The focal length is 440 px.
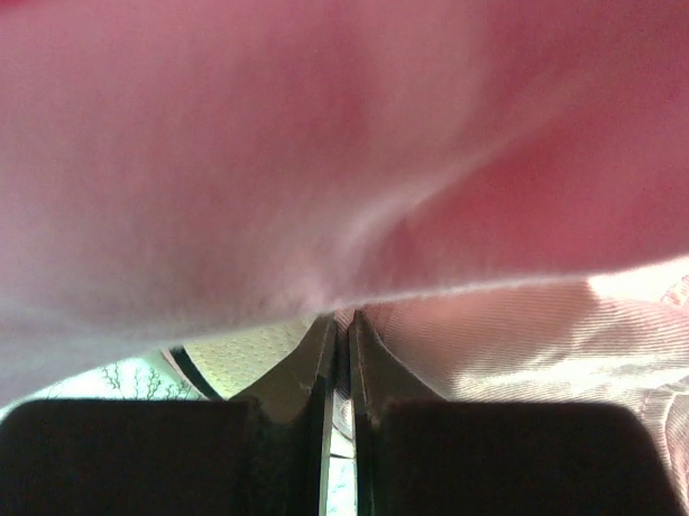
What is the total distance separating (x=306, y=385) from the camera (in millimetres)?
82

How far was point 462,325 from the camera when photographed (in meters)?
0.12

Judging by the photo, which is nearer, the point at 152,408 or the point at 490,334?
the point at 152,408

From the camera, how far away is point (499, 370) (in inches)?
4.54

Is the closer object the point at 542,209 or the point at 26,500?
the point at 26,500

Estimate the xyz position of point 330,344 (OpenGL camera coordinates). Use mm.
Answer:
(-3, -22, -109)

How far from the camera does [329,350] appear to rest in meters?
0.11

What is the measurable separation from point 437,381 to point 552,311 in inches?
1.43

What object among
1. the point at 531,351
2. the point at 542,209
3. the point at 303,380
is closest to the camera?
the point at 542,209

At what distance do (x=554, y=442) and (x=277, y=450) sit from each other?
26 millimetres

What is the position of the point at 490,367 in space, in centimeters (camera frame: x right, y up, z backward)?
(3.9, -2.9, -11.5)

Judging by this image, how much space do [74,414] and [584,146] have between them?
6.3 centimetres

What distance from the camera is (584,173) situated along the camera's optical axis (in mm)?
57

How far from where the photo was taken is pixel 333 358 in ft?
0.36

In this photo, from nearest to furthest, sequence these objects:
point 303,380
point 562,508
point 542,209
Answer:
point 562,508 → point 542,209 → point 303,380

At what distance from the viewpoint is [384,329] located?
0.399ft

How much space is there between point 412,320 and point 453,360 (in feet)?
0.05

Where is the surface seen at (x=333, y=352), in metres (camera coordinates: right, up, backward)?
(-0.003, -0.024, -0.110)

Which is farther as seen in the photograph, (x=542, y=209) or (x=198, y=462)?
(x=542, y=209)

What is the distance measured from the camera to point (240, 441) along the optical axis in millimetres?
34

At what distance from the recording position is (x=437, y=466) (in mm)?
31

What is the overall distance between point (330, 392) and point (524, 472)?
0.226 ft
